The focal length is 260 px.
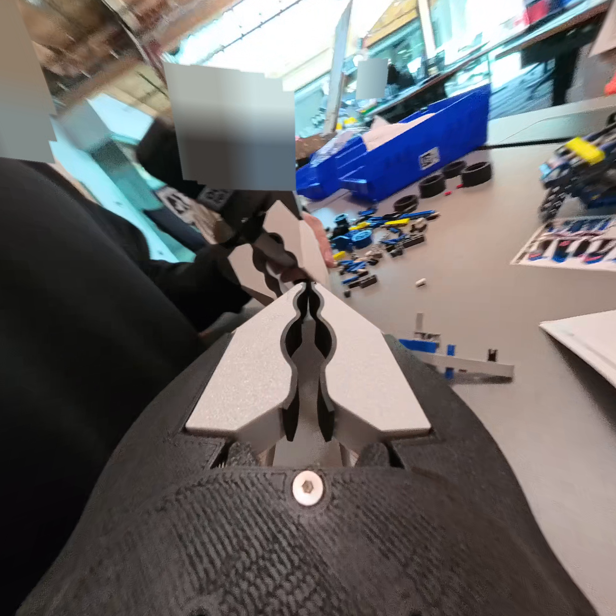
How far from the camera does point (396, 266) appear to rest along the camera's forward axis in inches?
13.22

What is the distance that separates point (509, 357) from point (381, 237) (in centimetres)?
27.0

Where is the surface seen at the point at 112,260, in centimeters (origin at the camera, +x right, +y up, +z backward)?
(-17.7, 4.3, -23.4)

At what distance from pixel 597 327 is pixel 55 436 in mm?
340

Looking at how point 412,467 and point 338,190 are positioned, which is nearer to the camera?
point 412,467

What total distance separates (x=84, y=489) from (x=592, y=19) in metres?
2.466

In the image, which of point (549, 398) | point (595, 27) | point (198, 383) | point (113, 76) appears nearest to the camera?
point (198, 383)

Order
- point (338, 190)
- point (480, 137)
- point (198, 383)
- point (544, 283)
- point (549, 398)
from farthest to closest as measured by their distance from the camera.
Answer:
point (338, 190)
point (480, 137)
point (544, 283)
point (549, 398)
point (198, 383)

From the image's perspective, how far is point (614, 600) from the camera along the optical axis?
93 mm

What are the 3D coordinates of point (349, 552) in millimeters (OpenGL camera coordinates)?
(7, -40, -42)

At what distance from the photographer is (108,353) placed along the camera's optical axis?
0.671 ft

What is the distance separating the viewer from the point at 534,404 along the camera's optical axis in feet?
0.494

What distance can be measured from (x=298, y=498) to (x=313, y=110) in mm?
6121

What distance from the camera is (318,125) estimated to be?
470.3cm

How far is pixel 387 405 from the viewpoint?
6.9 centimetres

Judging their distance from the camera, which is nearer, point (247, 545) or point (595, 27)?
point (247, 545)

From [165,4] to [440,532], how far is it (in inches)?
230.22

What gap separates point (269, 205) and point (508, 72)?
6.213 m

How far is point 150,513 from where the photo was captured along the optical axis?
4.6 centimetres

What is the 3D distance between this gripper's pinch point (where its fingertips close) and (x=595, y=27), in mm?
2271

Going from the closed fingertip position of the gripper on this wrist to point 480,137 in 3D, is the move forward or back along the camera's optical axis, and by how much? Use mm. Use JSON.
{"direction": "forward", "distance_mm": 392}

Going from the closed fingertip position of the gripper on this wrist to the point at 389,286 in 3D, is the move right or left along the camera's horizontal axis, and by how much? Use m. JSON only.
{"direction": "right", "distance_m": 0.097}

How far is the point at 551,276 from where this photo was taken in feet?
0.704

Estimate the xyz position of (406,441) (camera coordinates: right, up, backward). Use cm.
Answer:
(2.3, -3.2, -6.1)

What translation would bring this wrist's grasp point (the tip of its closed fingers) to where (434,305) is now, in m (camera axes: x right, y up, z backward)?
(0.122, -0.012, -0.097)

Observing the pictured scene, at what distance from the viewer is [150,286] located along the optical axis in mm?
267

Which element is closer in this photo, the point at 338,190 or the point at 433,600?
the point at 433,600
